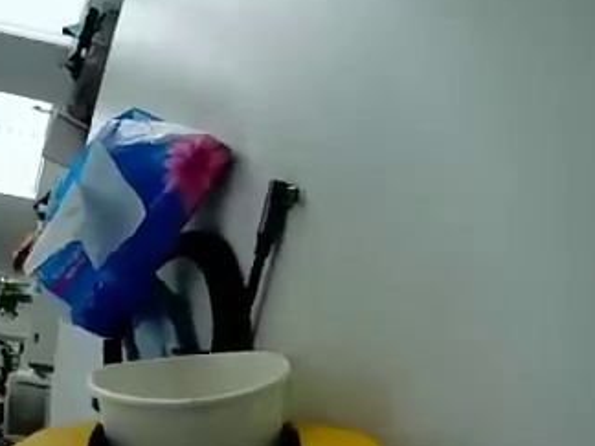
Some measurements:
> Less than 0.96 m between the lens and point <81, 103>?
nope
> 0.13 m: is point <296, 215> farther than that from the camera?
yep
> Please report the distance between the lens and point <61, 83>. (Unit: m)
approx. 2.563 m
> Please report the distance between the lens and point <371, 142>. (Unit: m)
approx. 0.146 m
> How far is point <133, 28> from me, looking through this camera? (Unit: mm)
approx. 778 mm
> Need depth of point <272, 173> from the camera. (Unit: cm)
approx. 19.4 cm
